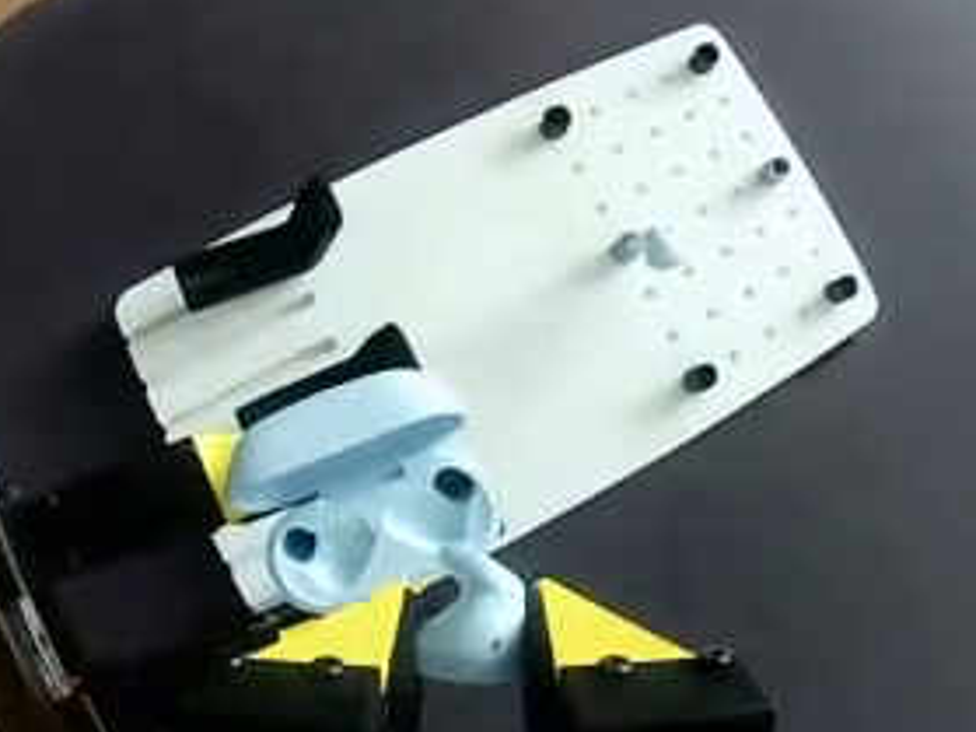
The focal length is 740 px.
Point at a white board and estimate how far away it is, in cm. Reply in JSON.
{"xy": [481, 236], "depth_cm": 29.7}
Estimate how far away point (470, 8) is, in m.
0.32
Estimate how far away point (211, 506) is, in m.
0.14
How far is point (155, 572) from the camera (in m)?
0.27
